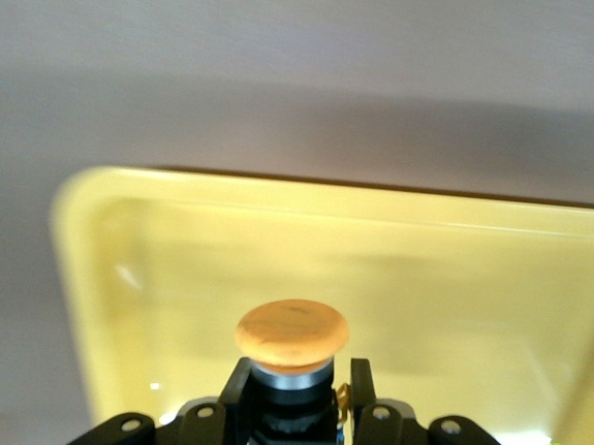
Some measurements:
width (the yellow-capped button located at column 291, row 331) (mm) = 37
